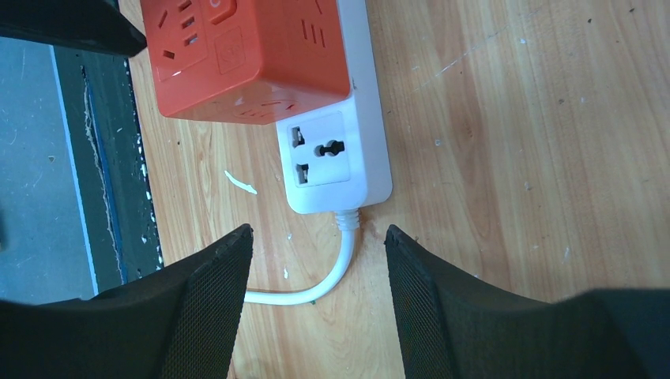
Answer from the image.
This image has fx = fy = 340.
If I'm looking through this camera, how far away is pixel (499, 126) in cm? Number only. 15.6
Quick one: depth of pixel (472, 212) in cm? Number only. 16.6
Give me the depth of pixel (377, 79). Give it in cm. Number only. 18.4
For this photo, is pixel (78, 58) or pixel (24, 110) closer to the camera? pixel (78, 58)
